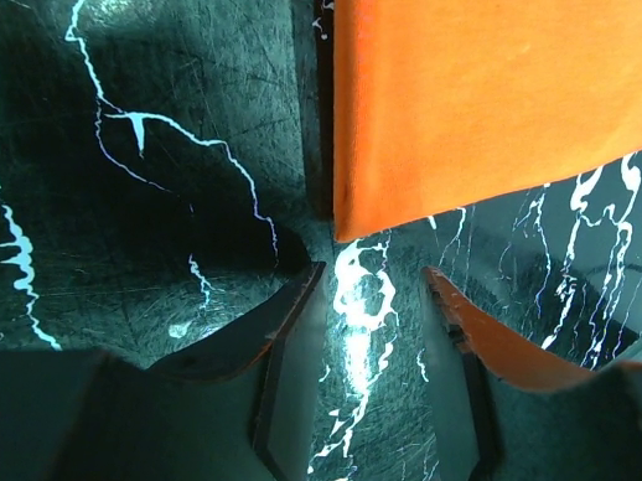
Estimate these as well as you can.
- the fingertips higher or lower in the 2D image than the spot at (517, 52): Lower.
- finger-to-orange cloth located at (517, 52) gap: 0.083 metres.
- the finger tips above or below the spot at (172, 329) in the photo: Above.
